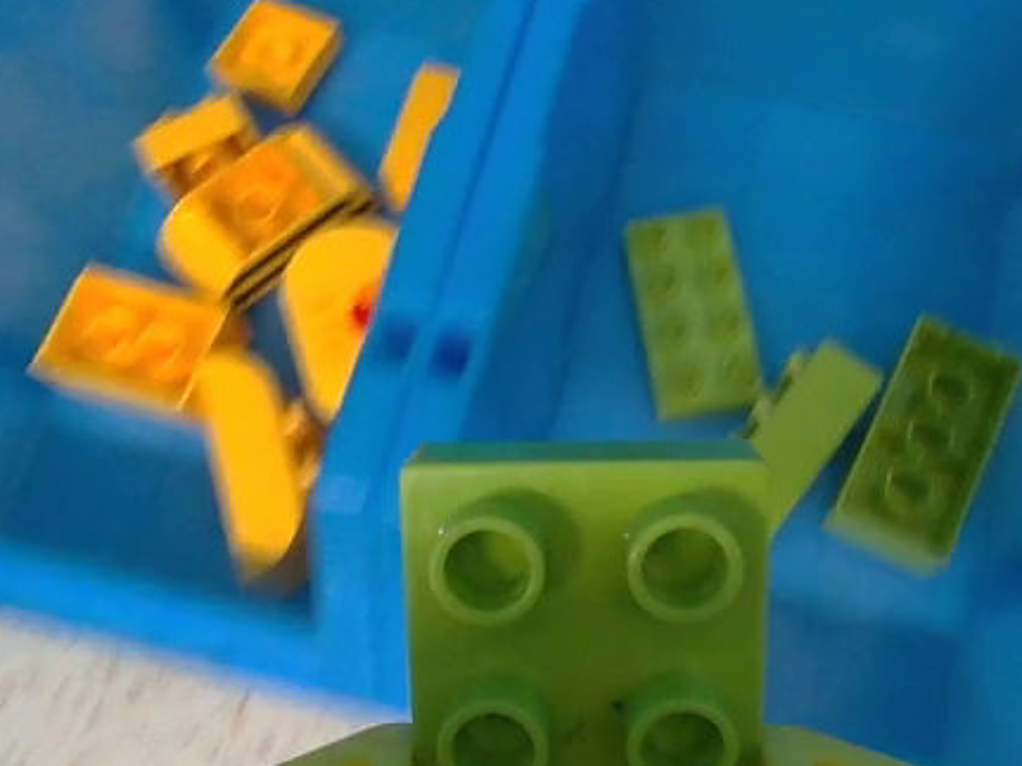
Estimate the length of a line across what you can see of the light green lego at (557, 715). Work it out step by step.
Real size ≈ 3.0 cm
Edge pixels: (413, 715), (762, 715)
Apparent size = 762 - 413 = 349 px
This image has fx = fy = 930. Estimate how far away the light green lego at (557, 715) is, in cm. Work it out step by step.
Distance = focal length × real size / apparent size = 930 × 3.0 / 349 = 8.0 cm
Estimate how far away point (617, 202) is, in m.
0.30
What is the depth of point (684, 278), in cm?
28.5
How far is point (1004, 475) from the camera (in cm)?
25.2
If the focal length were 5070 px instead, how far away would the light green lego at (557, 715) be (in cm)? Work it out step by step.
Distance = focal length × real size / apparent size = 5070 × 3.0 / 349 = 43.6 cm
